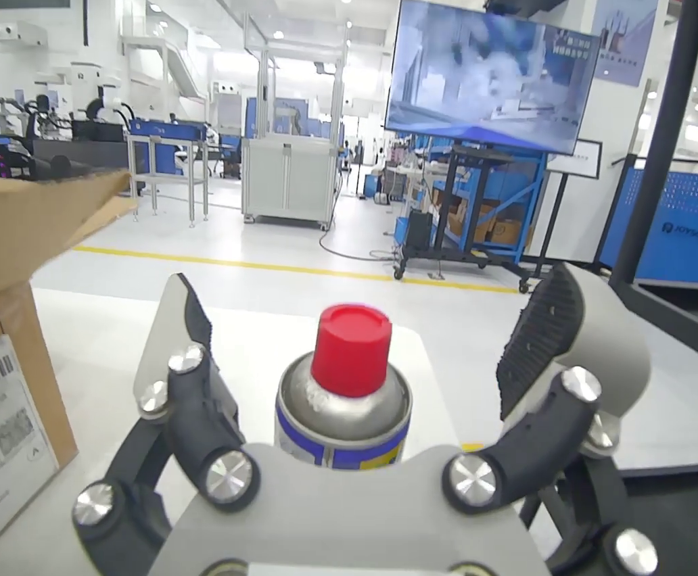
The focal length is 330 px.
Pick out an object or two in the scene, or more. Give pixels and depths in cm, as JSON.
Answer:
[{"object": "spray can", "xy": [344, 387], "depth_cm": 14.2}]

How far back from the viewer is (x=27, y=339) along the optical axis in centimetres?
21.0

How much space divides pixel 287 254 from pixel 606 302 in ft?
8.820

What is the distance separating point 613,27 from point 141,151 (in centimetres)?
460.2

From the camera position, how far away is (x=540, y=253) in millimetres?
2934

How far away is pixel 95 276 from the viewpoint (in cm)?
196.0

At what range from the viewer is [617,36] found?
2134 mm

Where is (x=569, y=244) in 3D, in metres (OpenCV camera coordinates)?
(2.127, -0.415, 2.948)

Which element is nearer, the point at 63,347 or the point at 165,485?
the point at 165,485

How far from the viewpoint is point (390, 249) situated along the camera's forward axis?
299.9 centimetres

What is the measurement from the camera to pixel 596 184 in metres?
2.691

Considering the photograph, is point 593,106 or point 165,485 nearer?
point 165,485

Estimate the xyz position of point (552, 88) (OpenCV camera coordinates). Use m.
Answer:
(1.459, -1.435, 2.051)

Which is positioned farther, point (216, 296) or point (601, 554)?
point (216, 296)

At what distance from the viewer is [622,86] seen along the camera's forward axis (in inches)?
91.40

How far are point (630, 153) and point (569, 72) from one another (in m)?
1.165

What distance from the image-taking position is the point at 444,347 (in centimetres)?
164.5

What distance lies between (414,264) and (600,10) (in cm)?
253.3
